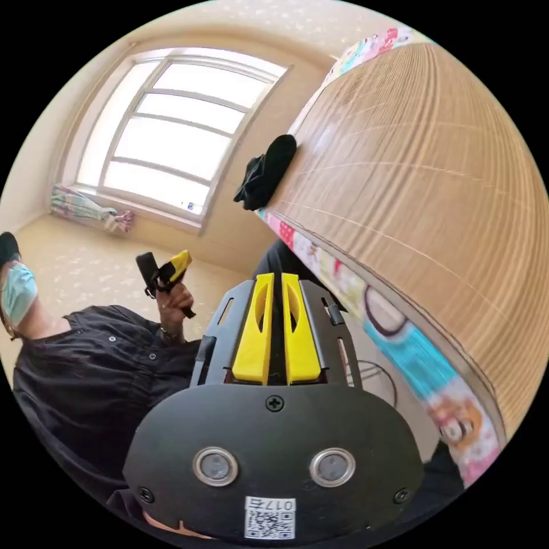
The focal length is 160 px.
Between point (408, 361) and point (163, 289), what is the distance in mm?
425

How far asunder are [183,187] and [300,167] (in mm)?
1402

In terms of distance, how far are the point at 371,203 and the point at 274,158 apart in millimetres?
545

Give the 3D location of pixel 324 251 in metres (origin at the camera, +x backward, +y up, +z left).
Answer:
(-0.243, 0.047, -0.078)

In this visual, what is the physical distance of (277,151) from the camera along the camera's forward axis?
0.53 m

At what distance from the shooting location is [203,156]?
1.18 metres

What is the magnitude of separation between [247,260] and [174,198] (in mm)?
1033

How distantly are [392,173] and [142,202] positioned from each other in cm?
195.3

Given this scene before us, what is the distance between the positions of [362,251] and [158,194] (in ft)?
6.12

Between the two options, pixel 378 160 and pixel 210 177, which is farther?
pixel 210 177

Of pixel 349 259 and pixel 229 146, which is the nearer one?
pixel 349 259

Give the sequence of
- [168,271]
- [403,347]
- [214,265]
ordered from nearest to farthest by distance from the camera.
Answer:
1. [403,347]
2. [168,271]
3. [214,265]

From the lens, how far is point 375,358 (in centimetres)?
66.2

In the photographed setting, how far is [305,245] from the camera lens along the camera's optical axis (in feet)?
0.99

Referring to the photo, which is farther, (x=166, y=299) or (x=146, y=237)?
(x=146, y=237)

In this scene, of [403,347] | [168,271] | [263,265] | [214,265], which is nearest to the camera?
[403,347]

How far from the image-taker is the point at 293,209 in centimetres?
39.7

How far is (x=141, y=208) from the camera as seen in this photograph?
1132mm

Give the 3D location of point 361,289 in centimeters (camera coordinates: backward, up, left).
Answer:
(-17.5, -0.9, -10.2)

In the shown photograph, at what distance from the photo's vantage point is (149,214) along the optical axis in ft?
3.89

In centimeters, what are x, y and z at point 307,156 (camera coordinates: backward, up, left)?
(-42.2, 40.0, -10.5)

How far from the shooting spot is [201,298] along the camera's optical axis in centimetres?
123.7

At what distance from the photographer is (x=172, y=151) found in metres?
1.07
